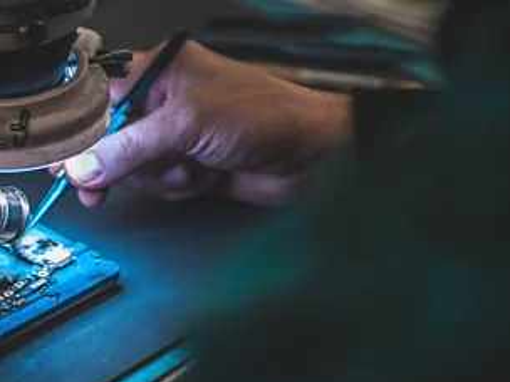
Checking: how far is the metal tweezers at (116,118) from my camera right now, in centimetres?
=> ~70.0 centimetres
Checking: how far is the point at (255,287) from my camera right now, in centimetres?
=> ~44.5 centimetres
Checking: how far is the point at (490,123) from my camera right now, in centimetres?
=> ~42.8 centimetres
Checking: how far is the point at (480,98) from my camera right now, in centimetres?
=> ~43.0 centimetres
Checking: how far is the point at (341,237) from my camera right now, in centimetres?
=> ~43.7 centimetres
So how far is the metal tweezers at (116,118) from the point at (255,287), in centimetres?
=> ~26.8 centimetres
